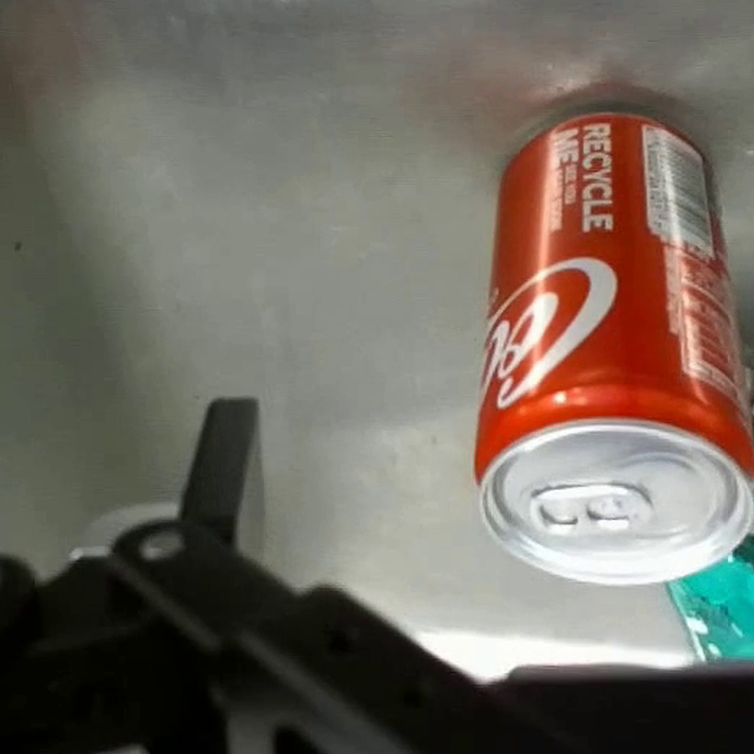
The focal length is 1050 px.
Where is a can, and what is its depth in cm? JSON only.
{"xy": [614, 415], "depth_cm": 19.9}
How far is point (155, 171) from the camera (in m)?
0.292
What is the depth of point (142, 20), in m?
0.262
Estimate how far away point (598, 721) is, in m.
0.089
